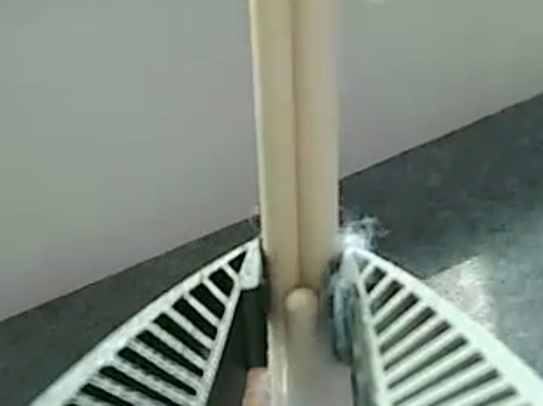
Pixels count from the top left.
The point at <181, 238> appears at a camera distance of 21.1in.
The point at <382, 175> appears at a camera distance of 21.6in.
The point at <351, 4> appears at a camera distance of 17.8in.
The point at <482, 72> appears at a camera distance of 21.1in.
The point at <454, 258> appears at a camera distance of 19.3in.
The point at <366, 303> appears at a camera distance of 4.7in.
